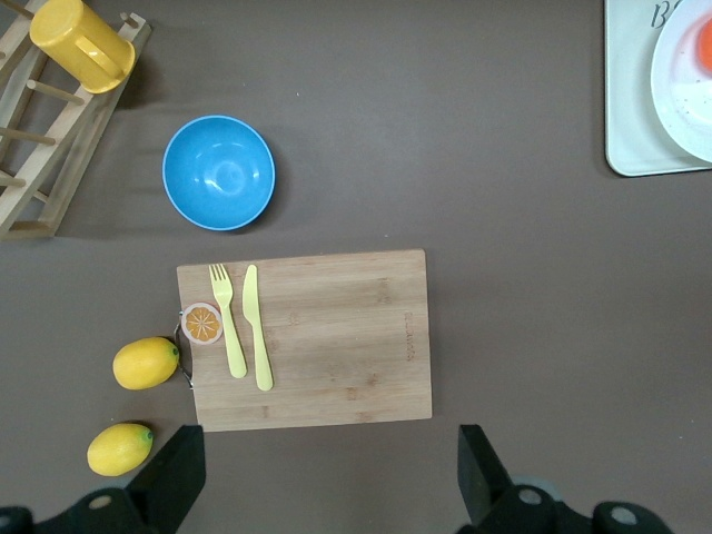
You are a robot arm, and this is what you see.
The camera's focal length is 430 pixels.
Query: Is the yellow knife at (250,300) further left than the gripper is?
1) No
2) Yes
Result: 2) Yes
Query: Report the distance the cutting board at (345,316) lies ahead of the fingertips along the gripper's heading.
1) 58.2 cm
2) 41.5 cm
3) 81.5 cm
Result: 2) 41.5 cm
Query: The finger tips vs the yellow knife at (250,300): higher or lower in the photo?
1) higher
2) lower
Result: 2) lower
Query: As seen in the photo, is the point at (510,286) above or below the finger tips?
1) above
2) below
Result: 1) above
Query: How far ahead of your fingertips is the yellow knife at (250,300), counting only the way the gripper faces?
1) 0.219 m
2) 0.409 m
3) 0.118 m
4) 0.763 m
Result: 2) 0.409 m
